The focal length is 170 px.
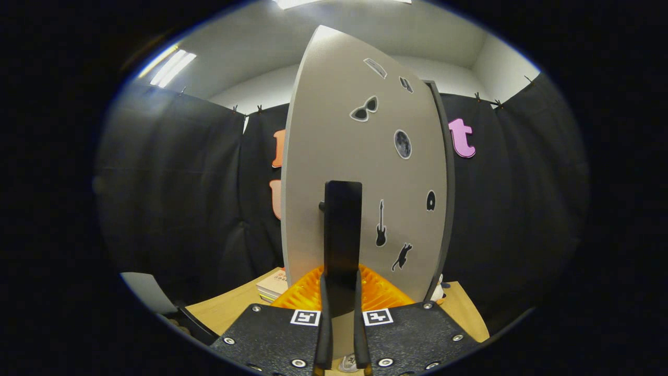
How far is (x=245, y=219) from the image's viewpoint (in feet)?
3.280

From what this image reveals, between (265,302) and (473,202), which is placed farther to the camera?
(473,202)

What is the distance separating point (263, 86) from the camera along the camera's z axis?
4.889 ft

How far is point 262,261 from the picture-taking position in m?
0.975

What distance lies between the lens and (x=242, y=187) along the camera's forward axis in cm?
102.1

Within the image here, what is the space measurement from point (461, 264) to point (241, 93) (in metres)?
2.920

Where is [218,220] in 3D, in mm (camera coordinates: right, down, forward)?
(-756, 182, 872)

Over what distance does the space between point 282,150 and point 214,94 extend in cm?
251.0

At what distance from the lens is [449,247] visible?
72.0 centimetres

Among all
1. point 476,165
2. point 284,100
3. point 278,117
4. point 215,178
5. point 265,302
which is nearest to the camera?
point 265,302

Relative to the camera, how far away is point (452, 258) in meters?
0.707

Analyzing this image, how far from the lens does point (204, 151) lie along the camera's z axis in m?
0.795

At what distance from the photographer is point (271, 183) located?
982 millimetres

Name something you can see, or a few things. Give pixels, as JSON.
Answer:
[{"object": "wooden table", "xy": [229, 308]}, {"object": "shoe cabinet door", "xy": [360, 172]}, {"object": "black door handle", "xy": [343, 230]}]

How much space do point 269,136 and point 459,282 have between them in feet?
5.270

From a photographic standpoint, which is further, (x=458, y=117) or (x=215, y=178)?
(x=215, y=178)

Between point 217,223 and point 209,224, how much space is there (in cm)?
6.5

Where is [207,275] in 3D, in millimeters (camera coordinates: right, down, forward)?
(-841, 596, 723)
